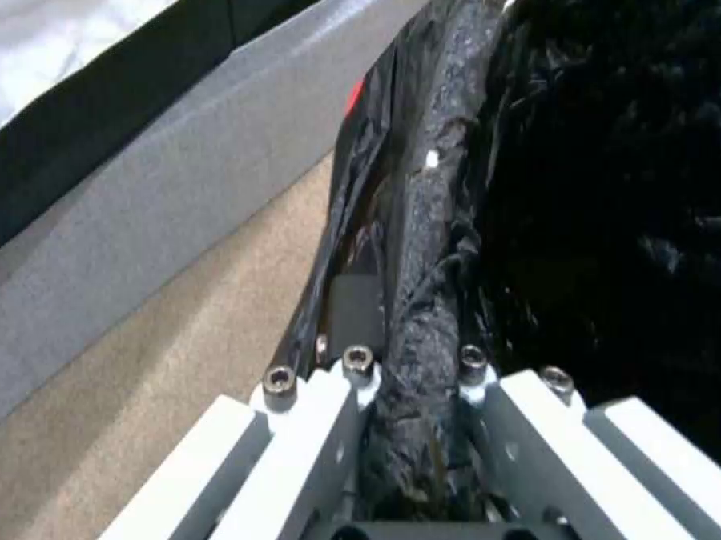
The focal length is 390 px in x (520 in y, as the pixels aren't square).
depth reading for the point at (215, 310)	521 mm.
depth to the point at (42, 436)	424 mm.
nearer to lens (the point at (207, 439) / the point at (45, 2))	The point at (207, 439).
point-to-point distance the point at (400, 417)–the point at (45, 2)	299 mm.
the point at (153, 16) camera range	307 mm.
farther object (the point at (119, 246) | the point at (400, 417))	The point at (119, 246).
distance the point at (215, 310) to the point at (207, 439)	476 mm.
